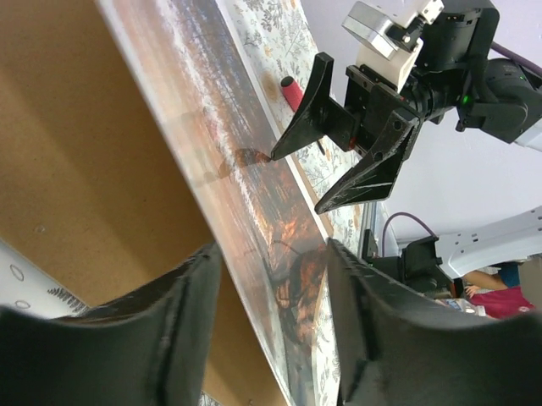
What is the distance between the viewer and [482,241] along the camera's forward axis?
1.721 ft

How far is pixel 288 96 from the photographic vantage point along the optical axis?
452 millimetres

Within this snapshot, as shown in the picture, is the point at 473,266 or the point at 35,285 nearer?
the point at 35,285

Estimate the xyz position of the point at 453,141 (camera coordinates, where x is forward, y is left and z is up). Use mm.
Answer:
(752, -405, 142)

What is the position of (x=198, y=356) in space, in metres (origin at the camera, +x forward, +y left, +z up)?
(0.097, 0.023, -0.045)

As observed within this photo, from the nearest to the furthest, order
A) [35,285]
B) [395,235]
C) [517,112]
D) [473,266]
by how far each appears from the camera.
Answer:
1. [35,285]
2. [517,112]
3. [473,266]
4. [395,235]

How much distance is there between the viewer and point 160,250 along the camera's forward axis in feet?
0.73

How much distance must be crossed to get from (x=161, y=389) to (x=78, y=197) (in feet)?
0.48

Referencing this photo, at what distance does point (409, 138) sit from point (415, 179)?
60.7cm

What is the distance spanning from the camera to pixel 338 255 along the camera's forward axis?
4.74 inches

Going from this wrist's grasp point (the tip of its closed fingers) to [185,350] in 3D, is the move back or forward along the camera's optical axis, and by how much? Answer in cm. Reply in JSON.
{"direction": "back", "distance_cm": 6.7}

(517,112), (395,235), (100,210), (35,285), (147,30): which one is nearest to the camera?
(35,285)

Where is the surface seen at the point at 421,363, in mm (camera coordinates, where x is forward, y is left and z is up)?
(54, -24, -26)

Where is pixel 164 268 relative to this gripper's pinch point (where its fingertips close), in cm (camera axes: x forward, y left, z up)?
(7.5, 7.4, -2.4)

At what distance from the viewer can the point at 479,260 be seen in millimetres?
525

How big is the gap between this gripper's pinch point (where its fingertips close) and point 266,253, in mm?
197

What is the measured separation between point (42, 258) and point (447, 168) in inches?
32.83

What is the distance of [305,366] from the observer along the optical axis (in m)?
0.38

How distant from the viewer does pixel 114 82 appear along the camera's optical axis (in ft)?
0.70

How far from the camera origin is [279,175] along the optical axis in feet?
1.32

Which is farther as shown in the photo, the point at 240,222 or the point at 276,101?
the point at 276,101

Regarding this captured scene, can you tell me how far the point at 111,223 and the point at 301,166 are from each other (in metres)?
0.31

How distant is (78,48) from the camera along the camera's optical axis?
7.68 inches

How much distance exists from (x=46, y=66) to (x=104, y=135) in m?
0.04

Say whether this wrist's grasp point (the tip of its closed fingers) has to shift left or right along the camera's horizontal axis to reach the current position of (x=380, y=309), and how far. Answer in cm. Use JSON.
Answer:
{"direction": "right", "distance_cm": 2.4}

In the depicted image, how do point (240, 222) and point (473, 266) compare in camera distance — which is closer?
point (240, 222)

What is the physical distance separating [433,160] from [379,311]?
0.82m
